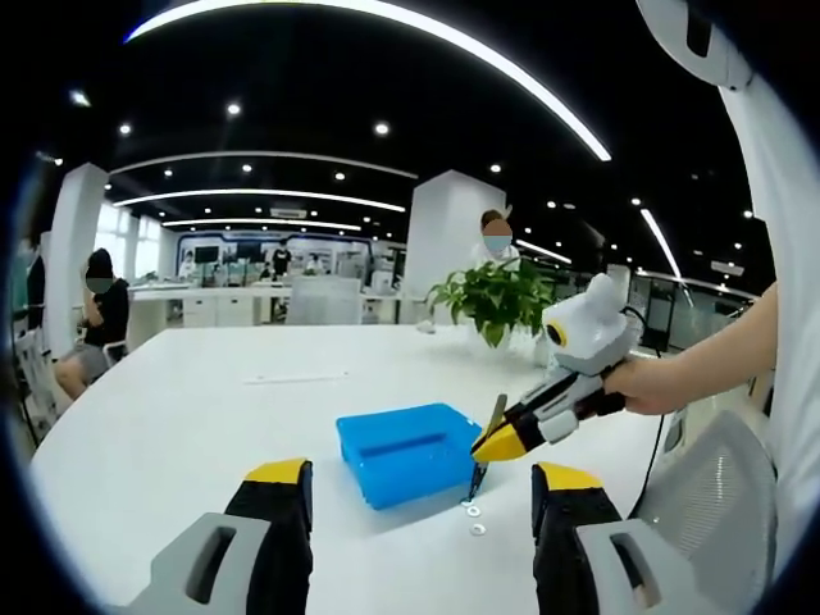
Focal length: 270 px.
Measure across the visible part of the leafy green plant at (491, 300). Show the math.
Real span ≈ 22.7 cm
Edges: (482, 265), (502, 337)
Span in pixels = √((502 - 482)² + (337 - 265)²) = 75 px
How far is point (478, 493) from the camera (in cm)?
27.4
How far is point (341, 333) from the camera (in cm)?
100.3
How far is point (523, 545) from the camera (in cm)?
19.4
